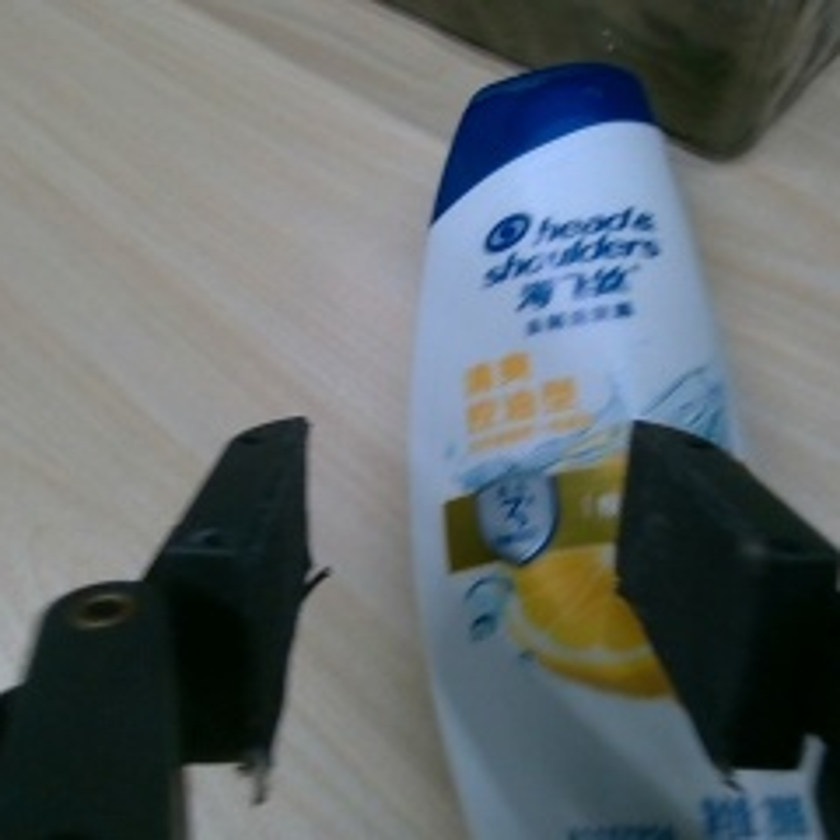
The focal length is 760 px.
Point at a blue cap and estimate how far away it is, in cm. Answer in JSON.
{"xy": [537, 106], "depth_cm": 16.0}
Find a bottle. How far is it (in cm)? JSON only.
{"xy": [568, 341], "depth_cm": 13.3}
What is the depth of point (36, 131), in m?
0.237
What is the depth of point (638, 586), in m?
0.090
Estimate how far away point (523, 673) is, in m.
0.118
